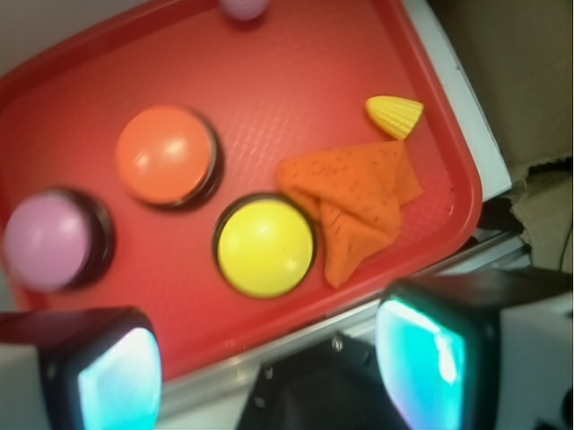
**Question:** Tell me how far into the scene point (202,21) sits, measured from the camera. (in cm) Return JSON.
**Answer:** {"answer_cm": 25.6}

**Question:** From this vantage point, how far off is point (201,355)? (in cm) Return JSON.
**Answer:** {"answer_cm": 24.4}

**Question:** Checking: how far is point (476,69) from my camera right now? (in cm) Return JSON.
**Answer:** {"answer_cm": 25.8}

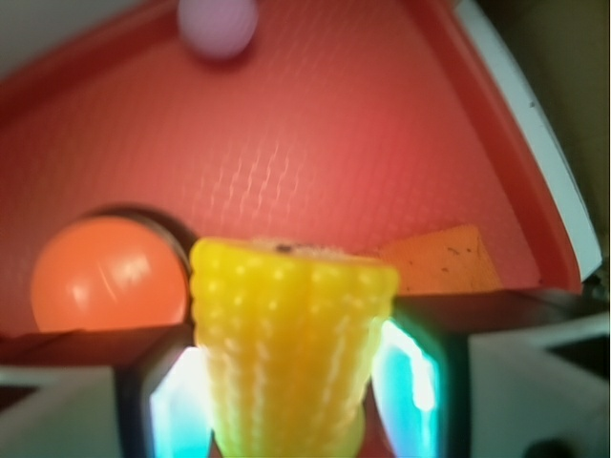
**Question:** Tell me how far into the scene point (16,306) sits, measured from the camera. (in cm) Return JSON.
**Answer:** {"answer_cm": 16.1}

**Question:** From this vantage point, how far off is point (107,278)? (in cm) Return JSON.
**Answer:** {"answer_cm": 13.8}

**Question:** Checking: how far is point (409,55) from my camera right now? (in cm) Return JSON.
**Answer:** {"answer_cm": 18.6}

